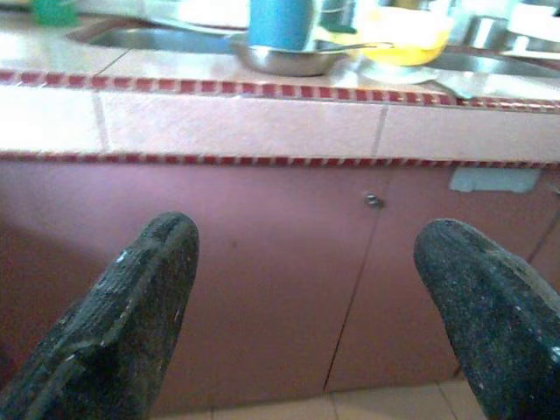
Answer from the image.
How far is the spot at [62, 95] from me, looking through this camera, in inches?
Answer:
12.8 in
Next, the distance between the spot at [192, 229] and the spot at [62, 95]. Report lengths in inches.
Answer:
12.2 in
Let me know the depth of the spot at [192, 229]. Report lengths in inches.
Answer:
3.8 in
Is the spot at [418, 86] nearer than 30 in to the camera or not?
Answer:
yep
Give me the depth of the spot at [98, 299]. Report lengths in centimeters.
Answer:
6.3 cm
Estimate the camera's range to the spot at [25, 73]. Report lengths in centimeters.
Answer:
32.7 cm
